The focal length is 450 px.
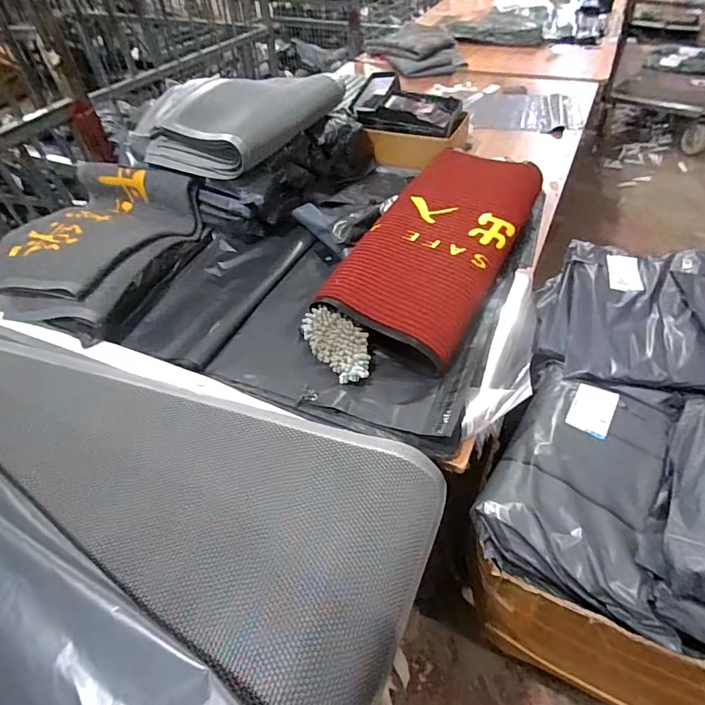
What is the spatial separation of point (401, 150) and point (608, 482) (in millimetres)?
1092

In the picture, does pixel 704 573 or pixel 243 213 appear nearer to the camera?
pixel 704 573

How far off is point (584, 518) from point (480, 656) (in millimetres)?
727

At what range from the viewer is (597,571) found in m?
0.720

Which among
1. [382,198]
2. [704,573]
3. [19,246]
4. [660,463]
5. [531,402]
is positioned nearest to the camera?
[704,573]

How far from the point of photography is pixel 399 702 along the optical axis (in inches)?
44.81

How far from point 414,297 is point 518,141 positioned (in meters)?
0.980

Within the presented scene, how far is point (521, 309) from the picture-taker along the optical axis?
3.326 ft

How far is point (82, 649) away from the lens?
487mm

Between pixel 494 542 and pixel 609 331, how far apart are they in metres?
0.536

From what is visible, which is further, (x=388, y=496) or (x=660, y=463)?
(x=660, y=463)

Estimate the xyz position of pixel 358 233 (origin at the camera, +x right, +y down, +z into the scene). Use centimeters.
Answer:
(1.5, -29.9, 113.3)

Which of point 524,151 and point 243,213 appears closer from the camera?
point 243,213

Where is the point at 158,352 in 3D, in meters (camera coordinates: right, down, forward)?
(-0.411, 0.001, 0.955)

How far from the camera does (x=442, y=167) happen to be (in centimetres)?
126.2

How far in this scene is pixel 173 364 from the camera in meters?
0.925

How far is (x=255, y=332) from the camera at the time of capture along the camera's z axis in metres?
1.000

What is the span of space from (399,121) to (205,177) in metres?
0.620

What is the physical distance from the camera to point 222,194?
114.2cm

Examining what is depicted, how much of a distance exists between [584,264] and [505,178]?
30.1cm

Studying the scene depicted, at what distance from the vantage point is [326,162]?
1343 mm

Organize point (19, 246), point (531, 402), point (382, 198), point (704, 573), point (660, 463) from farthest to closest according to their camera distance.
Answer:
point (382, 198), point (19, 246), point (531, 402), point (660, 463), point (704, 573)

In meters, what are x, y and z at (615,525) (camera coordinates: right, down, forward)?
(0.440, 0.288, 0.756)
